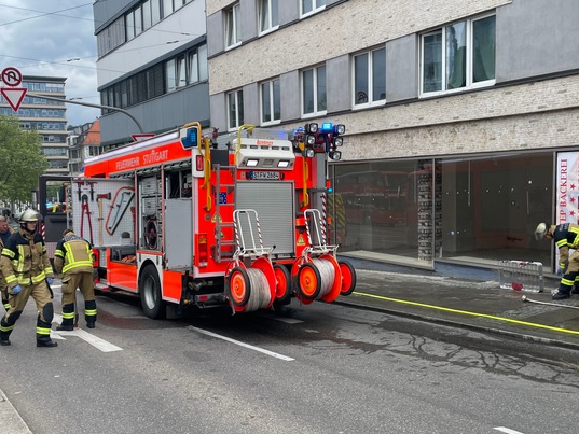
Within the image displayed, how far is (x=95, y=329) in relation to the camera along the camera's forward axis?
984 cm

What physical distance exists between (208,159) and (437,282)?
23.0 ft

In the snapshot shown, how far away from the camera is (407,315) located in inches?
419

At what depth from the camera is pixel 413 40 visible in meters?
15.3

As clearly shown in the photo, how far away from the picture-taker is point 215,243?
9.57 meters

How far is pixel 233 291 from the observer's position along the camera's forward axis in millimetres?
9151

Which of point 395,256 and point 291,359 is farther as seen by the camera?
point 395,256

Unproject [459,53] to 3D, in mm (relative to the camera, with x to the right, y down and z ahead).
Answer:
(3841, -3689, 14364)

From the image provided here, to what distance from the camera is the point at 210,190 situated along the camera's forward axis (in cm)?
947

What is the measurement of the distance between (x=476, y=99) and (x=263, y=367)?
8934 millimetres

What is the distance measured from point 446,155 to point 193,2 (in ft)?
49.6

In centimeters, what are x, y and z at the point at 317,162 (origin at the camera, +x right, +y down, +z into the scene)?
(47, -92, 1062)

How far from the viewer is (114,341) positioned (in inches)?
349

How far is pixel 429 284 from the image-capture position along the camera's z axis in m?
13.9

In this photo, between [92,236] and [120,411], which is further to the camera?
[92,236]

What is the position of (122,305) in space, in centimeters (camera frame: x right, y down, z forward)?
(-329, 174, 1229)

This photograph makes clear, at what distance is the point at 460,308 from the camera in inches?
426

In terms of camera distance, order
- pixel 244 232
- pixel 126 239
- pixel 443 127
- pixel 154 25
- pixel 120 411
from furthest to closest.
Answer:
1. pixel 154 25
2. pixel 443 127
3. pixel 126 239
4. pixel 244 232
5. pixel 120 411

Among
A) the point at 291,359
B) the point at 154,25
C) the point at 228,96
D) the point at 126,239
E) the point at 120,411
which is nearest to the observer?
the point at 120,411

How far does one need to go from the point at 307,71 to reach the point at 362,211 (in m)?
4.82

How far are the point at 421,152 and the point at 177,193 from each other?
7472 millimetres

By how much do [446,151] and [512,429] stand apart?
1018 cm

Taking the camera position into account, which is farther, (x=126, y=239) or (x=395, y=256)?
(x=395, y=256)
